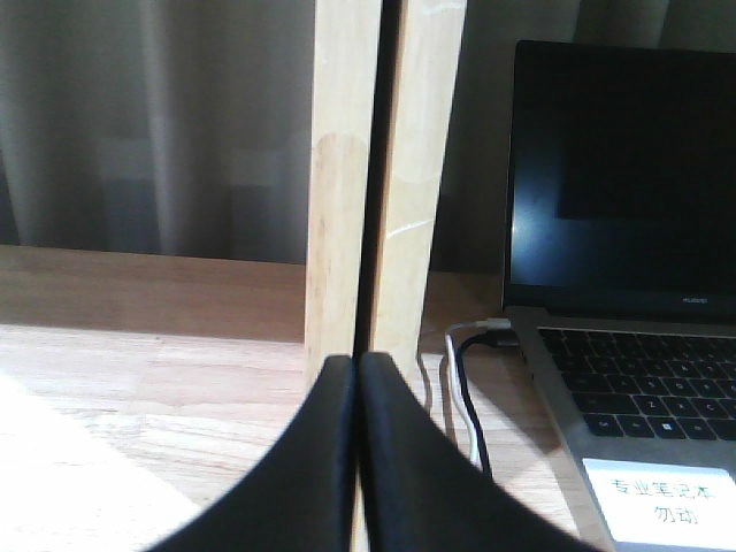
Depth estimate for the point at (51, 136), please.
0.517 meters.
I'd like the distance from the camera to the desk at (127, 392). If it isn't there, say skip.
0.341 meters.
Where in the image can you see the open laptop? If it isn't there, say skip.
(626, 229)
